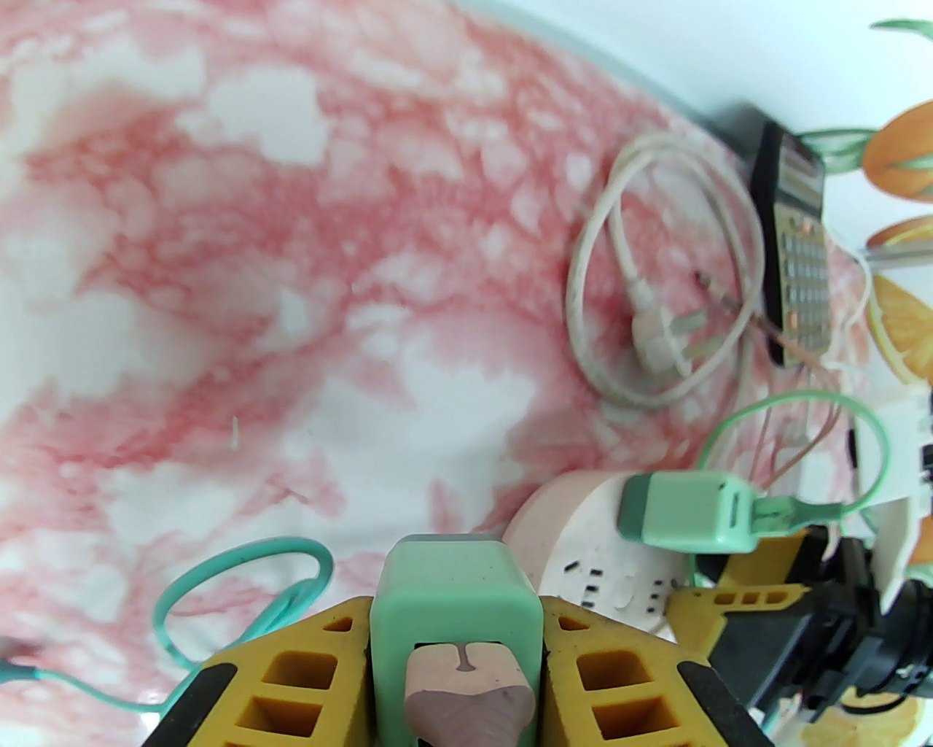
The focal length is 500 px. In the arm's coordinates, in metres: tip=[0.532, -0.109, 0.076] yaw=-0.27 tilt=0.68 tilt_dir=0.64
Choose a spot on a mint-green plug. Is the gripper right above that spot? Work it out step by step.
Mint-green plug: at (444, 576)
Where the gripper would land: (332, 525)
Gap right in the picture ≈ -0.007 m, after correcting for the viewing angle (in raw pixels, the point is right of the landing spot)
Gap up in the picture ≈ 0.014 m, after correcting for the viewing angle (in raw pixels, the point is below the landing spot)
Picture right, in the arm's axes = (cos(yaw), sin(yaw)) = (cos(-0.27), sin(-0.27)) = (0.964, -0.267)
Picture up, in the arm's axes = (-sin(yaw), cos(yaw)) = (0.267, 0.964)
Move = gap right × picture right + gap up × picture up = -0.007 × (0.964, -0.267) + 0.014 × (0.267, 0.964) = (-0.003, 0.015) m
New position = tip + move = (0.532, -0.109) + (-0.003, 0.015) = (0.529, -0.094) m
Distance to move = √((-0.003)² + 0.015²) = 0.015 m
Lined up (within 0.02 m)? 0.015 < 0.02, so yes
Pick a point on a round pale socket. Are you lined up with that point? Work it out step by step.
Round pale socket: at (583, 543)
Where the gripper would land: (332, 525)
Gap right in the picture ≈ 0.081 m
Gap up in the picture ≈ -0.011 m
Picture right, in the arm's axes = (cos(yaw), sin(yaw)) = (cos(-0.27), sin(-0.27)) = (0.964, -0.267)
Picture up, in the arm's axes = (-sin(yaw), cos(yaw)) = (0.267, 0.964)
Move = gap right × picture right + gap up × picture up = 0.081 × (0.964, -0.267) + (-0.011) × (0.267, 0.964) = (0.075, -0.032) m
New position = tip + move = (0.532, -0.109) + (0.075, -0.032) = (0.607, -0.141) m
Distance to move = √(0.075² + (-0.032)²) = 0.082 m
Lined up (within 0.02 m)? 0.082 ≥ 0.02, so no
